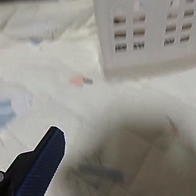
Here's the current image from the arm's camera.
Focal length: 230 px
- Estimate the distance between the camera and the cream slotted utensil holder at x=165, y=27. I need it in m. Answer in JSON.
- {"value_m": 0.251}
- Need to know the nearer one: the spot at pixel x=101, y=12 or the spot at pixel x=58, y=43. Answer in JSON.
- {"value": "spot at pixel x=101, y=12"}
- For this image, determine the depth of the cloth at x=56, y=65. I need it in m. Answer in JSON.
- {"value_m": 0.335}
